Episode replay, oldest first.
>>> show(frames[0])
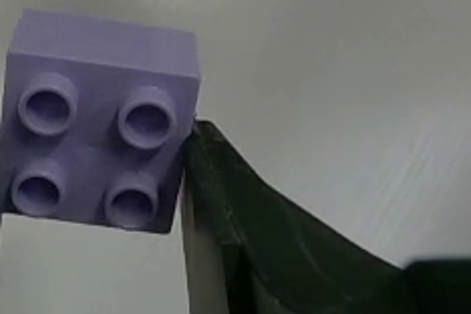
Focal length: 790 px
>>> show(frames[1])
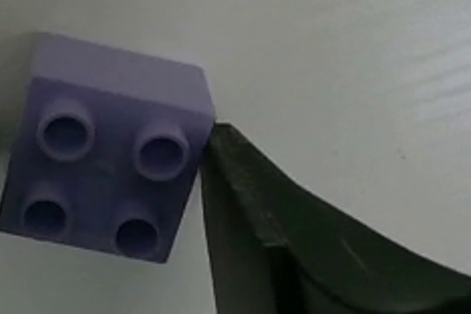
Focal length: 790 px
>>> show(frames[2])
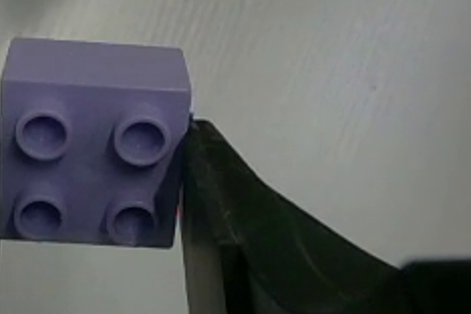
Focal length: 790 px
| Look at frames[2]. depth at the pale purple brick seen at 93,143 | 13 cm |
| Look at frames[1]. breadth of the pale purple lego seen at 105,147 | 3 cm |
